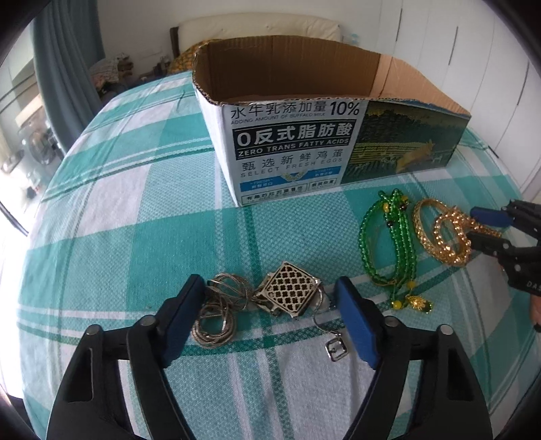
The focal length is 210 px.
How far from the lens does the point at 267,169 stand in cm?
13.1

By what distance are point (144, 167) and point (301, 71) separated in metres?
0.247

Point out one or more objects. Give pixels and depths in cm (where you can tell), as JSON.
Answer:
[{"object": "open cardboard egg box", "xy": [291, 149], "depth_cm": 12.1}, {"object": "green-and-white checked bedspread", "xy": [128, 210], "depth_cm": 15.3}, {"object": "green bead necklace", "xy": [389, 243]}, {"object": "small buckle", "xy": [335, 348], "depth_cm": 9.8}, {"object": "silver chain necklace", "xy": [220, 311]}]

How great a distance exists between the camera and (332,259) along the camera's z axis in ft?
0.429

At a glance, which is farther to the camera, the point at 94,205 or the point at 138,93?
the point at 138,93

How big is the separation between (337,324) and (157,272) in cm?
11.9

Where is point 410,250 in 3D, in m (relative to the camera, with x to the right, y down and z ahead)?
(0.106, 0.020, 0.129)

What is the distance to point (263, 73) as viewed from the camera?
0.234m

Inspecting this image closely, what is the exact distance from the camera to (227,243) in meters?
0.137

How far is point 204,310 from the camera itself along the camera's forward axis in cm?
10.9

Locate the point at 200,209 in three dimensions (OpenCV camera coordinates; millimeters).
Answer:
(-52, -11, 153)

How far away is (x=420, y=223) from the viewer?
0.139 m

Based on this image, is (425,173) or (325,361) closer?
(325,361)

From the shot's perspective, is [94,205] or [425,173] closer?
[94,205]

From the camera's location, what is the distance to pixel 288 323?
10.9cm

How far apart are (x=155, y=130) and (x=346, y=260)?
0.866 ft

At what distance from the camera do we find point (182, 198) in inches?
6.25

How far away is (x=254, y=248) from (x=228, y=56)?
242 millimetres
